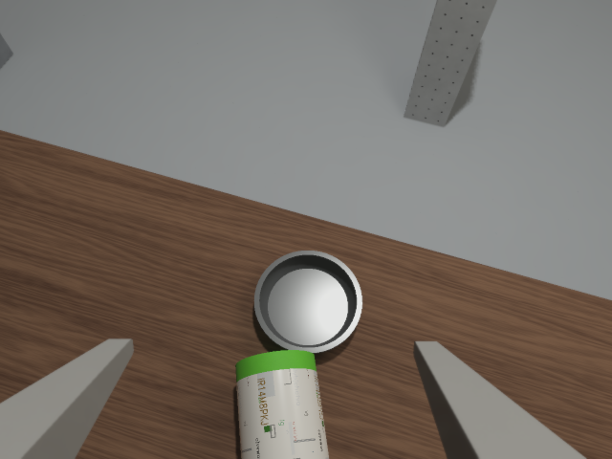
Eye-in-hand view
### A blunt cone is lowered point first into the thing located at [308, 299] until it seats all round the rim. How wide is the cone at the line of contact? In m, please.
0.094

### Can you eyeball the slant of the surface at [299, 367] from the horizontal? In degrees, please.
35

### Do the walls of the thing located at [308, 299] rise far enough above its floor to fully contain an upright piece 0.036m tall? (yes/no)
no

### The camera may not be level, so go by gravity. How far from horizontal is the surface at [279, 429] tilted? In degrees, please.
3

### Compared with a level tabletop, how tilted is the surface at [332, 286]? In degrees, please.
0

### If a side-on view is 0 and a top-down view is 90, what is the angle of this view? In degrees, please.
62

